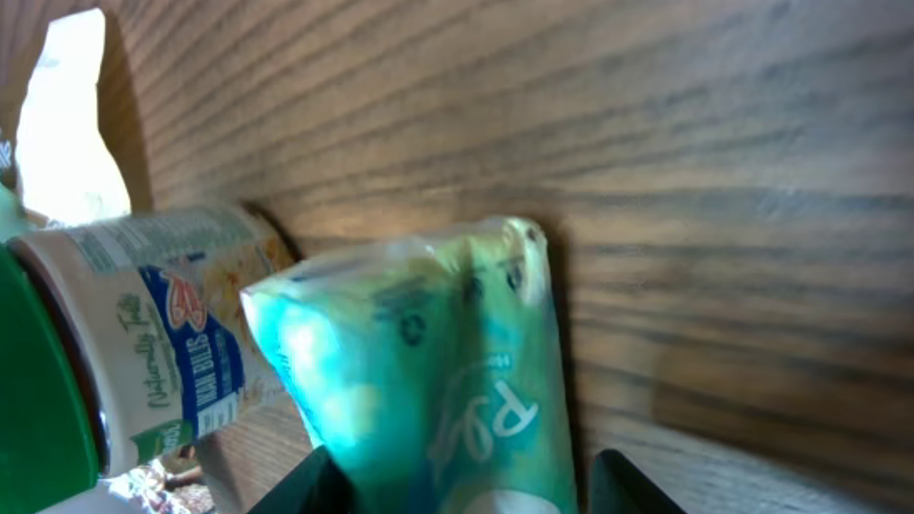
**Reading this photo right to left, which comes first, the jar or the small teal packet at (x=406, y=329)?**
the small teal packet

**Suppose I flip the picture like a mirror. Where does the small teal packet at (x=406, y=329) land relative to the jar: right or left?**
left

